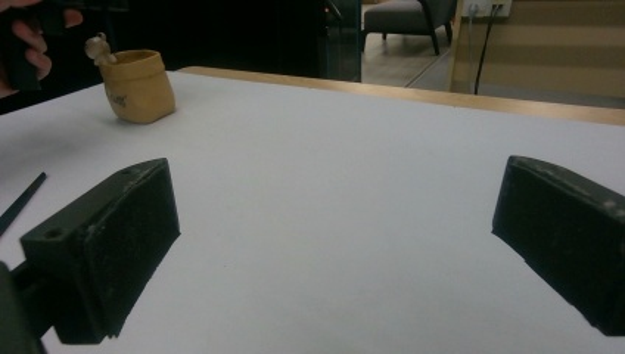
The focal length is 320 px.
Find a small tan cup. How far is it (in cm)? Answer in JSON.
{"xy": [139, 93], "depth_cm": 39.2}
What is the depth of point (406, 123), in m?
0.351
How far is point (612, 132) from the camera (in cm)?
29.5
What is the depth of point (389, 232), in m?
0.216
